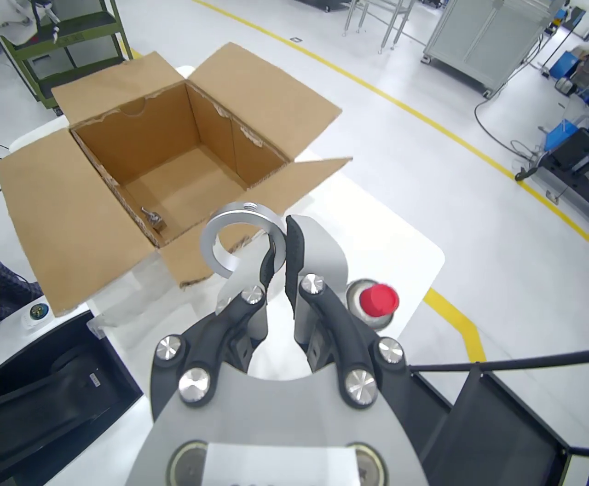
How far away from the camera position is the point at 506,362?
48.3 centimetres

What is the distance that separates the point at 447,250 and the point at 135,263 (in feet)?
4.819

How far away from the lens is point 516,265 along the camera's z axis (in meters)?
1.212

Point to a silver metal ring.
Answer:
(239, 218)

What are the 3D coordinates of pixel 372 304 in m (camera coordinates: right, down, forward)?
(0.090, 0.073, 0.226)

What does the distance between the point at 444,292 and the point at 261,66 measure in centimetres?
127.0

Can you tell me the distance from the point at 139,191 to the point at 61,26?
161.4 centimetres

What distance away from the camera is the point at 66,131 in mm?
338

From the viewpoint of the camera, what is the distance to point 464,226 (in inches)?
51.94

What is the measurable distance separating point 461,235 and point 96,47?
271.4 centimetres

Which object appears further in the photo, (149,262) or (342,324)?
(149,262)

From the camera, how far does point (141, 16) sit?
2353mm

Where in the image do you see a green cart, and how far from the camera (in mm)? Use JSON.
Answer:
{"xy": [63, 26], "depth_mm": 1088}

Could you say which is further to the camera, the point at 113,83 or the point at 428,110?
the point at 428,110

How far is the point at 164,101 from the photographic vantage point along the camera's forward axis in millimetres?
429

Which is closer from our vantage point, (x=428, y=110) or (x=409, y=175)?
(x=409, y=175)

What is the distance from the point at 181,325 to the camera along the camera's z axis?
0.377 m

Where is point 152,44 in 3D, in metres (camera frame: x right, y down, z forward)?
(-1.292, -1.855, 2.004)

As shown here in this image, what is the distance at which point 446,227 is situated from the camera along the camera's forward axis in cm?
130.2
